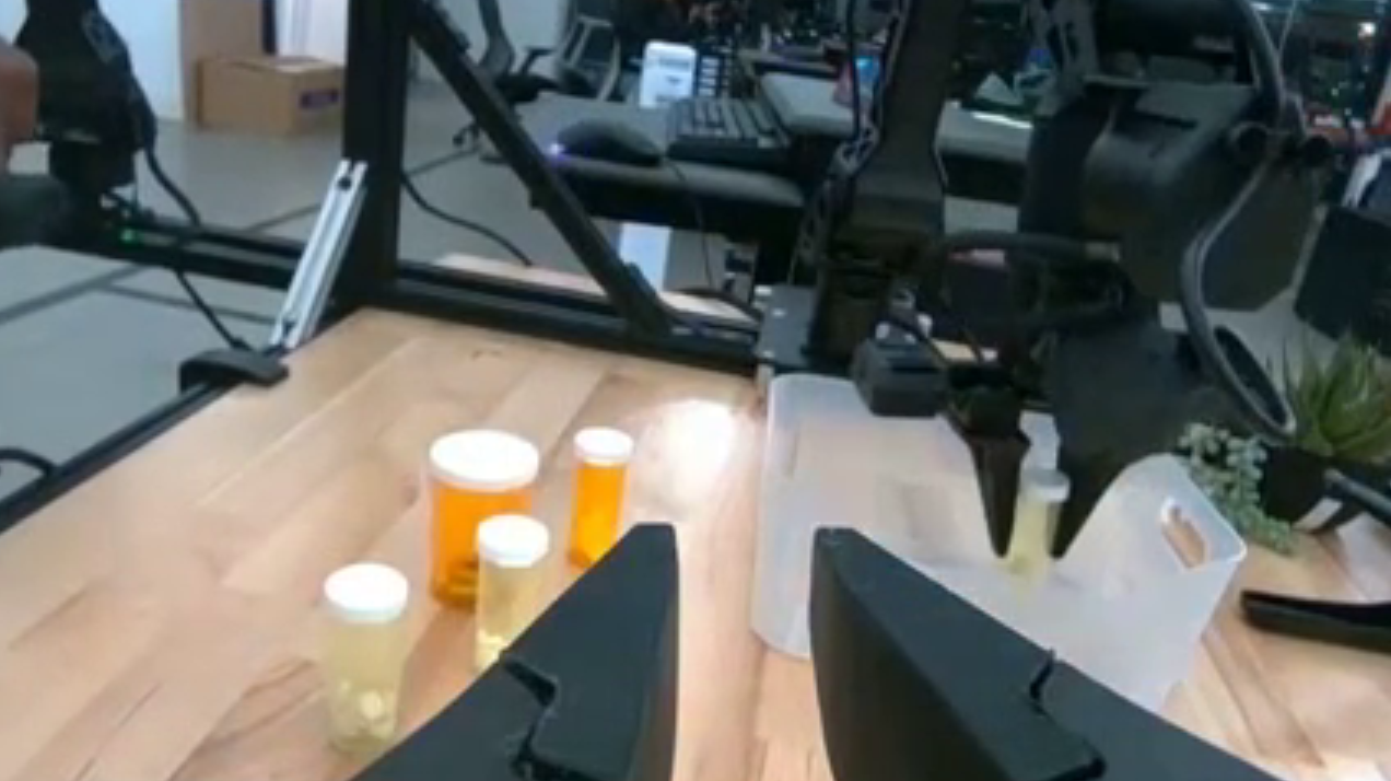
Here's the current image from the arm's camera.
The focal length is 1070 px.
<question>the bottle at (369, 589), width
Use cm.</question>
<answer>Looks like 2.6 cm.</answer>
